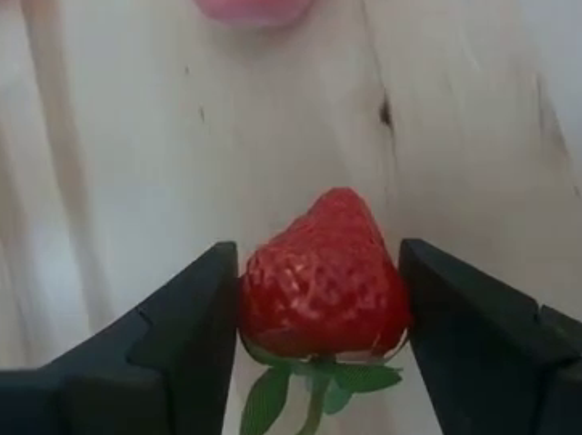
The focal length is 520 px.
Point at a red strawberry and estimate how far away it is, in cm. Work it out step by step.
Position in the image: (323, 304)
Edges: (247, 274), (396, 271)
Size in the image = sqrt((396 - 247)**2 + (274 - 271)**2) = 149 px
Real size ~ 2.7 cm
Distance from the camera = focal length * real size / size in the image = 520 * 2.7 / 149 = 9.4 cm
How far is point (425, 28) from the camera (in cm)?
11.9
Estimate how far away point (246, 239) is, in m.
0.135
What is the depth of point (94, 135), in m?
0.155
